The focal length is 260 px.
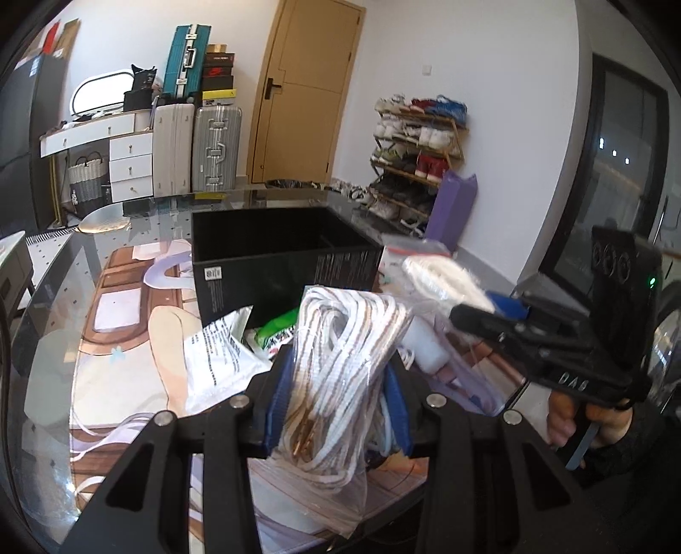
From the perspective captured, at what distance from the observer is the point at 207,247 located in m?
0.27

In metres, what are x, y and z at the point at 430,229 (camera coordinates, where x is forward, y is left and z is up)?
(1.556, -0.573, 0.338)

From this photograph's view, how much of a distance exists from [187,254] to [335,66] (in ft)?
8.98

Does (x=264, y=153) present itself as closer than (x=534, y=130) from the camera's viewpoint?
No

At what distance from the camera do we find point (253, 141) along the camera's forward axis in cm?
210.8

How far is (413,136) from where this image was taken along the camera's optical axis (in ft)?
4.88

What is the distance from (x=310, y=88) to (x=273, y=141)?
66.3cm

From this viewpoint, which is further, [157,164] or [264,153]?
[264,153]

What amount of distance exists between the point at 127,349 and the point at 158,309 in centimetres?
5.9

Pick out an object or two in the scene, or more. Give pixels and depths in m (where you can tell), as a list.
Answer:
- green packet [276,327]: 0.204 m
- white printed pouch [221,358]: 0.166 m
- open black box [281,255]: 0.203 m
- white block [426,345]

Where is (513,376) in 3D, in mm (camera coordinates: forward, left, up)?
(230, -193, -103)

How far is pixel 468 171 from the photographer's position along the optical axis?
1.48 m

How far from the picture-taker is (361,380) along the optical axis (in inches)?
3.72

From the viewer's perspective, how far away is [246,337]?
21.6 cm

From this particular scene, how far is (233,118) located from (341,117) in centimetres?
134.6

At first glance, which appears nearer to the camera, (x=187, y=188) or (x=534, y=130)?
(x=534, y=130)

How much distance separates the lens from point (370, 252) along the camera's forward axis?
254mm

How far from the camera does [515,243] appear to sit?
1332 mm
